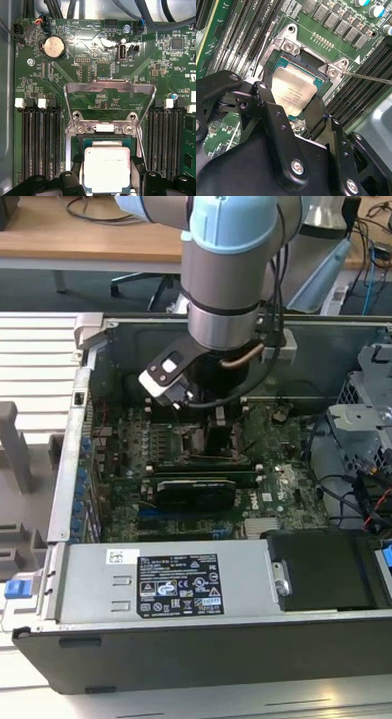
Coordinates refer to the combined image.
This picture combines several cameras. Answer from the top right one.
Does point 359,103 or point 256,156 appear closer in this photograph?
point 256,156

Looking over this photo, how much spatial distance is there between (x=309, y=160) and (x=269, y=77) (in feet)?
0.245

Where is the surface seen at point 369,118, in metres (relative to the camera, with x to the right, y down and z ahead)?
(0.082, 0.023, 0.183)

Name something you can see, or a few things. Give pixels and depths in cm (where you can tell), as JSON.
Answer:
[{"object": "thin metal lever", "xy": [379, 80]}, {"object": "cpu", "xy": [293, 92], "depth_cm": 14.6}]

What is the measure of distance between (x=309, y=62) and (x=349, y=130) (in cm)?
9.6

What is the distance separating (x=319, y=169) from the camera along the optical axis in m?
0.077

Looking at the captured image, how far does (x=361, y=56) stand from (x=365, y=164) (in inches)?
3.69

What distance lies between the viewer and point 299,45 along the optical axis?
13.8 centimetres

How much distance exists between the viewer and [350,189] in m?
0.067

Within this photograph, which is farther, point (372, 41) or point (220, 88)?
point (372, 41)

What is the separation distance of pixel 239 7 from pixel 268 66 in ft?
0.173

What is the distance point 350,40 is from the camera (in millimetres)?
136

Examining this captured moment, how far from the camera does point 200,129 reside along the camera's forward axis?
0.059 meters

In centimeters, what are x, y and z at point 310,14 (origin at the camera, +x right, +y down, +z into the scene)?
(1.3, -6.7, 12.9)

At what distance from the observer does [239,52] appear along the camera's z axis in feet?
0.455

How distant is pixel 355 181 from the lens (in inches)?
2.88

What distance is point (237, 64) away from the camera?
0.144 metres

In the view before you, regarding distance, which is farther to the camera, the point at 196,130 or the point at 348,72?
the point at 348,72
